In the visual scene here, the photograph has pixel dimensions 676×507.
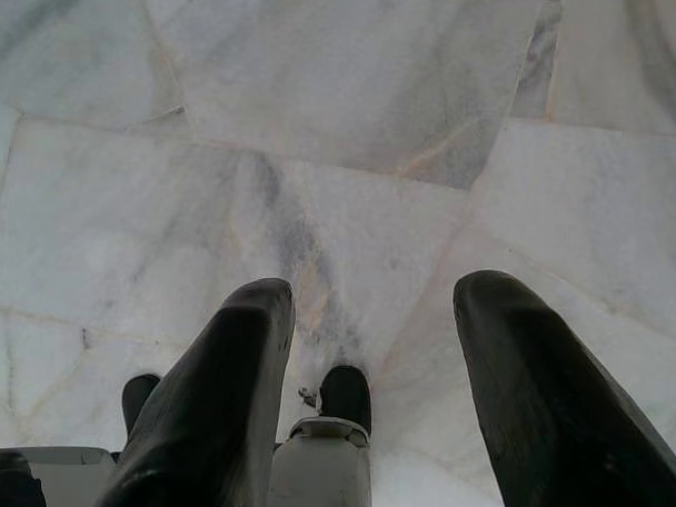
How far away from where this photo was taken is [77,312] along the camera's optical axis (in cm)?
68.3

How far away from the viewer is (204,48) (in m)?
0.73

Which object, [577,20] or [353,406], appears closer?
[353,406]

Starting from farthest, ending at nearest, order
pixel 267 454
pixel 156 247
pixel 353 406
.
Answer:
pixel 156 247 → pixel 353 406 → pixel 267 454

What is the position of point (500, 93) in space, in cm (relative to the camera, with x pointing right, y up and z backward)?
(25.0, 24.5, -68.6)

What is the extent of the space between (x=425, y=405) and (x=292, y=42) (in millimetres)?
593

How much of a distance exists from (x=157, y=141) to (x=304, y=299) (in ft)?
1.13

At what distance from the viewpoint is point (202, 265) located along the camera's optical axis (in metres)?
0.68

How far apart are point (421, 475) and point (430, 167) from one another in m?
0.44

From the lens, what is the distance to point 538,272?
654 millimetres

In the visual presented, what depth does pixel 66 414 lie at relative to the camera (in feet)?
2.18

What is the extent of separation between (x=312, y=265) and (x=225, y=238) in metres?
0.14

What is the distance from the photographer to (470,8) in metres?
0.71

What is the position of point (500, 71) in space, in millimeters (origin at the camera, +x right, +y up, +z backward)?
(252, 281, -690)

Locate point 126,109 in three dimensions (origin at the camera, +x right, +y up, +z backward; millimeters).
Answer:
(-343, 233, -722)

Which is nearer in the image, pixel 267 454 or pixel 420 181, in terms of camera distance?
pixel 267 454

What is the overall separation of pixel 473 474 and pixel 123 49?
2.788 feet

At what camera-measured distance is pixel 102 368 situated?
669mm

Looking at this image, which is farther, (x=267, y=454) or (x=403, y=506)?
(x=403, y=506)

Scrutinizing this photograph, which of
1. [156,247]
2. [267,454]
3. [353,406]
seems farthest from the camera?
[156,247]

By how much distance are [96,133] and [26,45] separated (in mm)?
211

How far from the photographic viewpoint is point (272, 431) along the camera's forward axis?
8.5 cm

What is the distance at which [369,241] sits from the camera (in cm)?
66.8
